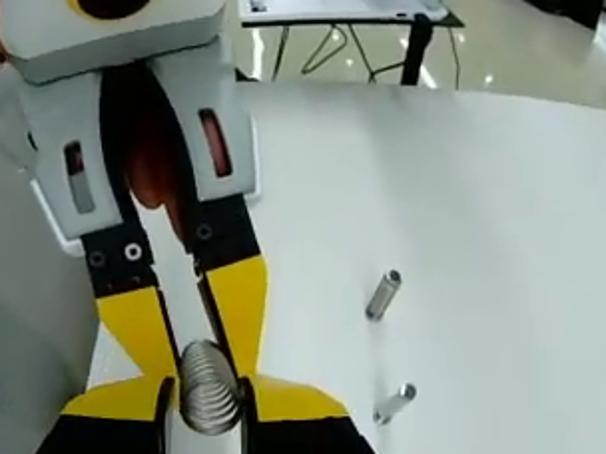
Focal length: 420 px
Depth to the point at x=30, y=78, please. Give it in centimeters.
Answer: 11.6
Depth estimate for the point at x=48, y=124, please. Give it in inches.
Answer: 4.9
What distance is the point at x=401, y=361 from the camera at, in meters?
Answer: 0.335
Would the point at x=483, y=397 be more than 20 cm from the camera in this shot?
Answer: Yes.
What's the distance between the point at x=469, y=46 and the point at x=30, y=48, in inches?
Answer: 119.9
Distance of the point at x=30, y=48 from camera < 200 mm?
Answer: Yes.
